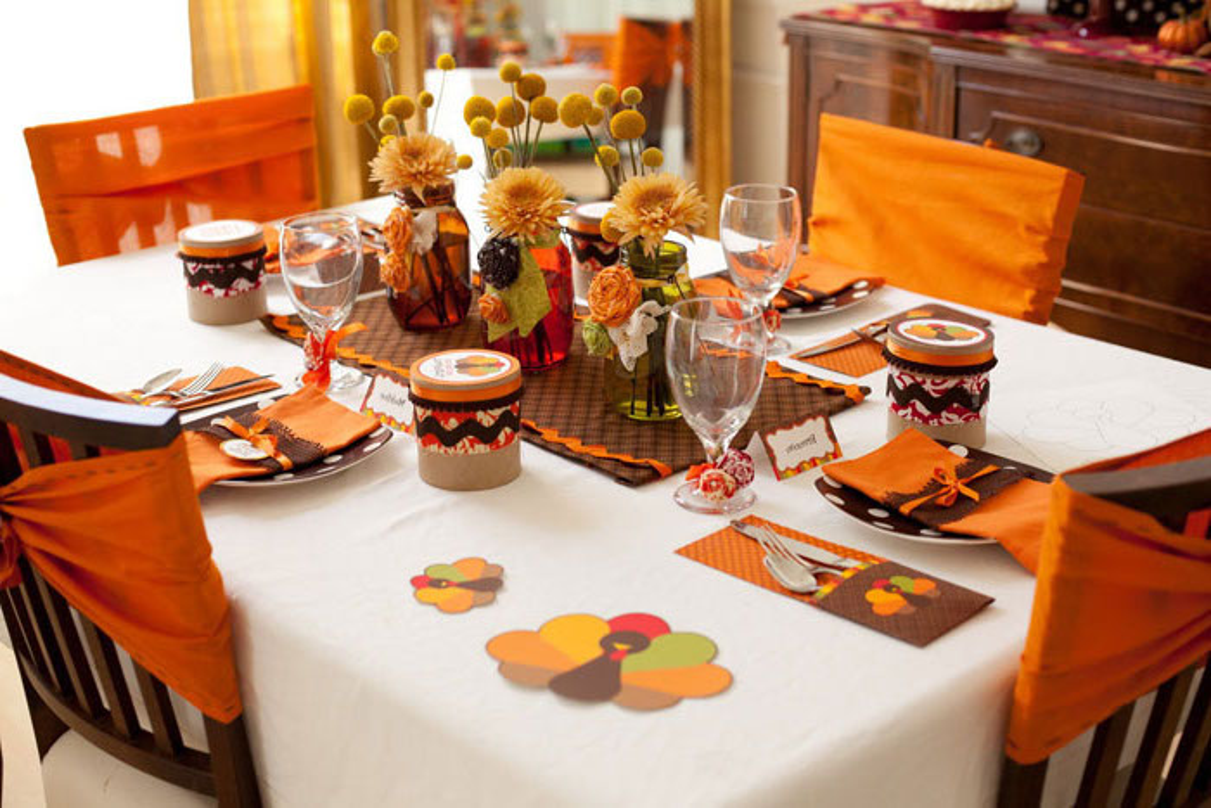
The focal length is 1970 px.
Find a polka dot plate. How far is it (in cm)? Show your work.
Position in the image: (903, 523)
Endpoints: (829, 504), (1050, 480)
Apparent size = sqrt((1050 - 829)^2 + (504 - 480)^2) = 222 px
True size ≈ 19.5 cm
Depth = focal length * true size / apparent size = 1970 * 19.5 / 222 = 173.0 cm
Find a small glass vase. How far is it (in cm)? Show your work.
Position in the image: (649, 365)
Endpoints: (637, 419), (666, 241)
Apparent size = sqrt((666 - 637)^2 + (419 - 241)^2) = 180 px
True size ≈ 17.7 cm
Depth = focal length * true size / apparent size = 1970 * 17.7 / 180 = 193.7 cm
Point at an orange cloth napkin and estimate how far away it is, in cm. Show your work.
Position in the image: (966, 514)
Endpoints: (832, 462), (1042, 525)
Apparent size = sqrt((1042 - 832)^2 + (525 - 462)^2) = 219 px
True size ≈ 19.3 cm
Depth = focal length * true size / apparent size = 1970 * 19.3 / 219 = 173.6 cm
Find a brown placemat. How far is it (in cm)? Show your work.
Position in the image: (578, 397)
Endpoints: (267, 324), (848, 407)
Apparent size = sqrt((848 - 267)^2 + (407 - 324)^2) = 587 px
True size ≈ 58.7 cm
Depth = focal length * true size / apparent size = 1970 * 58.7 / 587 = 197.0 cm
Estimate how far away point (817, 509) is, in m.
1.76
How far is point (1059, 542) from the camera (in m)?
1.42
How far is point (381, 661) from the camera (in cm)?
154.3
